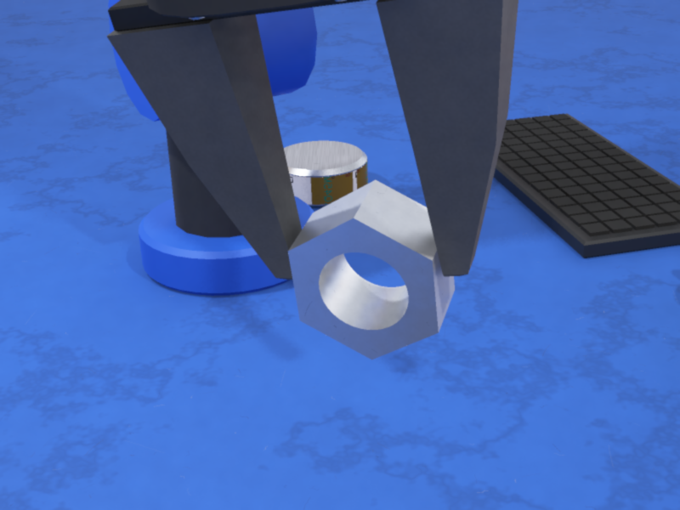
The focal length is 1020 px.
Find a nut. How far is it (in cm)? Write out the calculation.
Location: (359, 300)
Edges: (337, 199), (397, 349)
Apparent size = √((397 − 337)² + (349 − 199)²) = 162 px
True size ≈ 4.3 cm
Depth = focal length × true size ÷ apparent size = 1020 × 4.3 ÷ 162 = 27.1 cm
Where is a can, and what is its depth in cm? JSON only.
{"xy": [325, 171], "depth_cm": 86.7}
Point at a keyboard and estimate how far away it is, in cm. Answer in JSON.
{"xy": [587, 187], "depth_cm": 86.0}
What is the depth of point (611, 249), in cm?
77.5
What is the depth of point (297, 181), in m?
0.871
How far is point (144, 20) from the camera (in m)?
0.241
